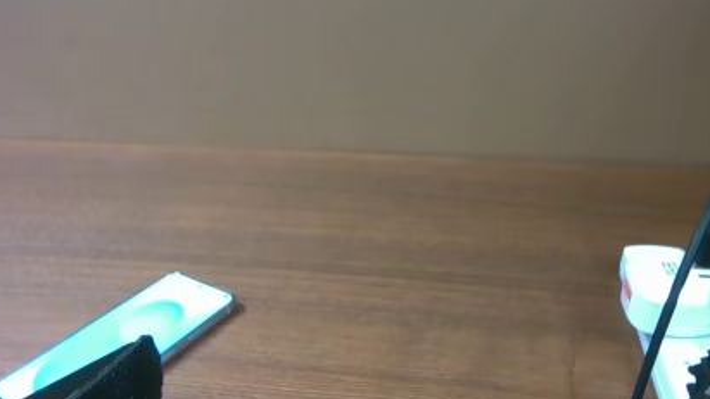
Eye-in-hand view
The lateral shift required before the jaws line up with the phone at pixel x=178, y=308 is 17.1 centimetres left.
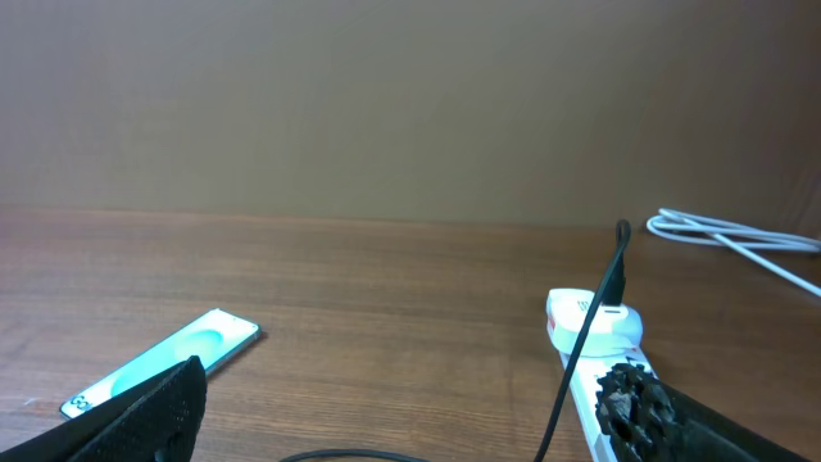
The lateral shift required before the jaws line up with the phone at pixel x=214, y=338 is 17.3 centimetres left.
